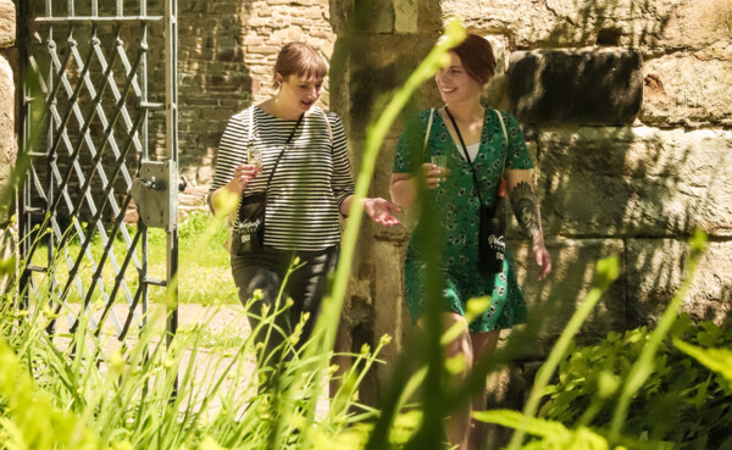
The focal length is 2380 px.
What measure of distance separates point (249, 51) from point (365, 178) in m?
24.4

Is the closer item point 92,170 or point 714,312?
point 714,312

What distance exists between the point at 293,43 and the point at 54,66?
248 centimetres

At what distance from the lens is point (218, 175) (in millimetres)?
8469

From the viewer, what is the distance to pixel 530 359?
802cm

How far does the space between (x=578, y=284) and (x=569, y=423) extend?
16.5ft

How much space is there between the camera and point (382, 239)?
8.75m

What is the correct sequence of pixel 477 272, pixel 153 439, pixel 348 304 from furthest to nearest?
pixel 348 304 → pixel 477 272 → pixel 153 439

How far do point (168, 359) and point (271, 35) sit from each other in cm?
2206

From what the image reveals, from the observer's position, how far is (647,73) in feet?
26.3

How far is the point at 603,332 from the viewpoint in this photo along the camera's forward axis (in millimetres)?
8078

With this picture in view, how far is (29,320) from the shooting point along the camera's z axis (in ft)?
19.4

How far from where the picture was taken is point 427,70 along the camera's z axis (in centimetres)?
110

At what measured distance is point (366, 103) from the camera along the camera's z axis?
8.87 meters

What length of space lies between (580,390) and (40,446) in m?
5.36

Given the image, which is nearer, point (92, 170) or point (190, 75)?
point (92, 170)

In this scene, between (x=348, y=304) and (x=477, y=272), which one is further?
(x=348, y=304)

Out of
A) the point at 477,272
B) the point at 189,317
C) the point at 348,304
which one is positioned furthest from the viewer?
the point at 189,317

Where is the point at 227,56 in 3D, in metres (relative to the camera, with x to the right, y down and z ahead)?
(-1.48, -1.80, 25.39)

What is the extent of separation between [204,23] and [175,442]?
71.3 ft

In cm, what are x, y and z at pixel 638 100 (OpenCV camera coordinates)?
(91, -42, 796)

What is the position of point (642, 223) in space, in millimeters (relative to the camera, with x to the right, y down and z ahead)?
(926, -4, 7957)

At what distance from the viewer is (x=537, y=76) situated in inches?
310
